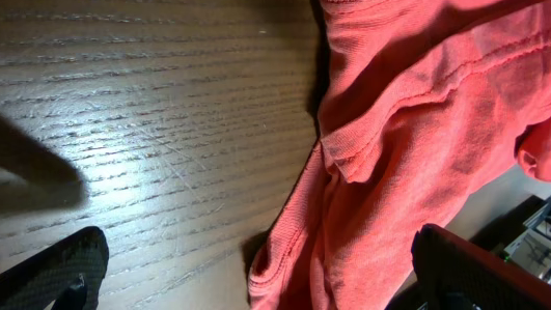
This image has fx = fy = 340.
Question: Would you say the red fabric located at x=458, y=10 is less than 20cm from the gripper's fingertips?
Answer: yes

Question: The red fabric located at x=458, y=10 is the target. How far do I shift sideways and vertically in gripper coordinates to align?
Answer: right by 8.0cm; up by 5.4cm

